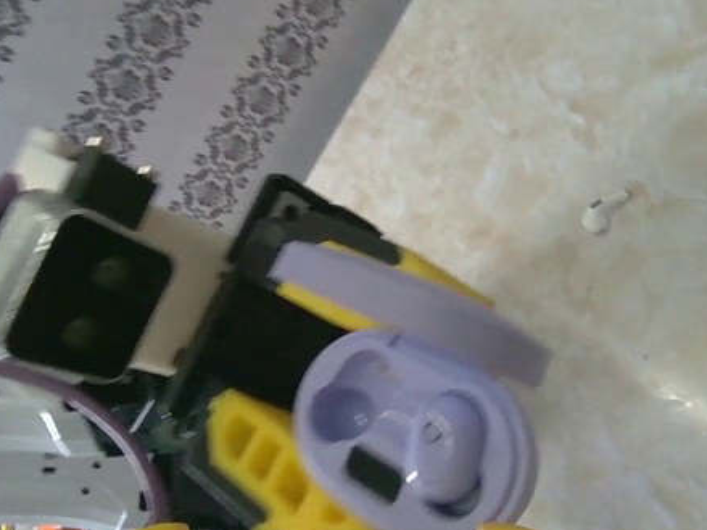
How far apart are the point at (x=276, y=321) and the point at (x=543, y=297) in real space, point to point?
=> About 28.1 cm, straight-line.
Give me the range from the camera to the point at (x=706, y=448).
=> About 32.6 cm from the camera.
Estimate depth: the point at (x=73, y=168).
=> Roughly 17.0 cm.
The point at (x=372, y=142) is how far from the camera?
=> Around 65.2 cm.
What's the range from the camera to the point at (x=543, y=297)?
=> Depth: 43.4 cm.
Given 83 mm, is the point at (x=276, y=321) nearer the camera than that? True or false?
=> false
